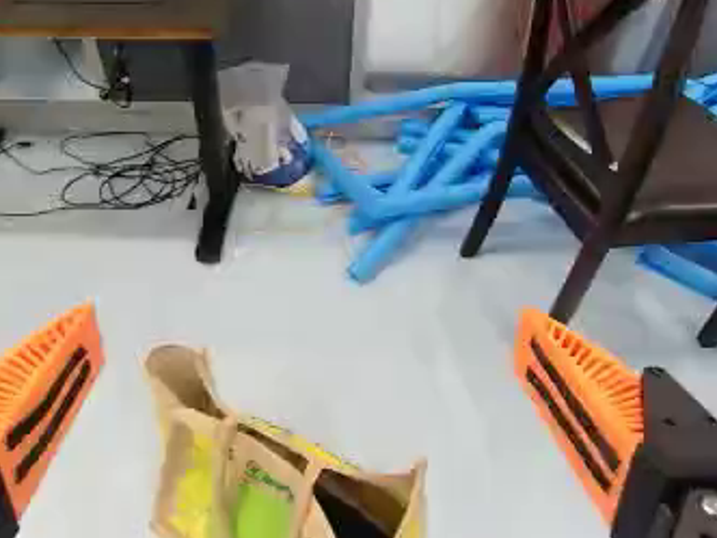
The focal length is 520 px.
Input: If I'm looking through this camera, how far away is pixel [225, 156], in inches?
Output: Close to 54.4 inches.
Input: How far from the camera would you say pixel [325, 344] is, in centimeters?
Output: About 121.3 centimeters from the camera.
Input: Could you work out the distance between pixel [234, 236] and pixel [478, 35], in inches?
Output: ~37.5 inches
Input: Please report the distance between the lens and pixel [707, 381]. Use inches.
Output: About 48.6 inches.
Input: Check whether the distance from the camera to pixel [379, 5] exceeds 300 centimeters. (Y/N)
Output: N
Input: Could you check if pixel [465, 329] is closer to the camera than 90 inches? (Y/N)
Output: Y
